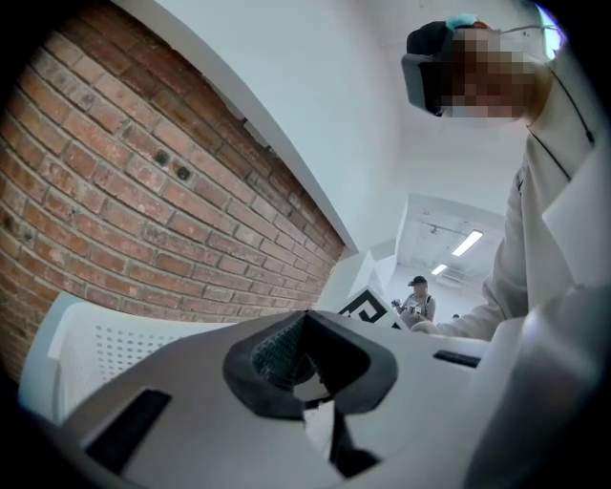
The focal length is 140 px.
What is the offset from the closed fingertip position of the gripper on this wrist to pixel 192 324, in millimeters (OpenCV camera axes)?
(-193, 81, 70)

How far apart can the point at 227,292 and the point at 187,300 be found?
145mm

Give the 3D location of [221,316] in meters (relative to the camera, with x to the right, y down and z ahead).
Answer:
(-0.333, 0.292, 0.480)

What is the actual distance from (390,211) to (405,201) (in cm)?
16.8

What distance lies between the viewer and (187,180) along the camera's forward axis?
0.300 m

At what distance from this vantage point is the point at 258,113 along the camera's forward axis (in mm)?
286

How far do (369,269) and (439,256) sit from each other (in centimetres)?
421.1

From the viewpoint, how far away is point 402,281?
5367 millimetres

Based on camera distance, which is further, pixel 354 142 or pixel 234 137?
pixel 354 142

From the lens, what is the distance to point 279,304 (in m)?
0.732

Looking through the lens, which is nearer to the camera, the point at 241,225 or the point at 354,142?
the point at 241,225

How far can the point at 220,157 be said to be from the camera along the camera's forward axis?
0.342 meters

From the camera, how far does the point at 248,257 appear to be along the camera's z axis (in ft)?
1.701

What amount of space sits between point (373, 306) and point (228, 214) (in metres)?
0.452

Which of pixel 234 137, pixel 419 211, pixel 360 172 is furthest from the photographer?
pixel 419 211

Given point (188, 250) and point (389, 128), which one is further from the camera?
point (389, 128)

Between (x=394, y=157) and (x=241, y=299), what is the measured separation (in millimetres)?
1825

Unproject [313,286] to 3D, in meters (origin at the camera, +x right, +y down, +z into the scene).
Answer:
(0.053, 0.299, 0.958)

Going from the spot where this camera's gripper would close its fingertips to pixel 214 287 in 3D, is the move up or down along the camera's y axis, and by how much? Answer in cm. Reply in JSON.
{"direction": "down", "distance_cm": 10.2}

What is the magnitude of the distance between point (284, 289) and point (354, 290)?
616 millimetres

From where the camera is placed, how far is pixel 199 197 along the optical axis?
1.108ft

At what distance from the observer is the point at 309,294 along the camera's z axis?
37.34 inches

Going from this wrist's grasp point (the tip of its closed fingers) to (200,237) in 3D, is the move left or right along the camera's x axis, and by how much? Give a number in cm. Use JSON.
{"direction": "left", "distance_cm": 32.0}

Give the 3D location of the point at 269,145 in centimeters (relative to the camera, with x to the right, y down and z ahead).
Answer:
(-12.7, -34.1, 44.2)

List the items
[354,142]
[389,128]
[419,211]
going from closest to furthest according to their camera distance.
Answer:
[354,142], [389,128], [419,211]

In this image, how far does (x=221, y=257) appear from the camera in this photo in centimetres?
43.8

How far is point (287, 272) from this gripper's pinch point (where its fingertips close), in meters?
0.622
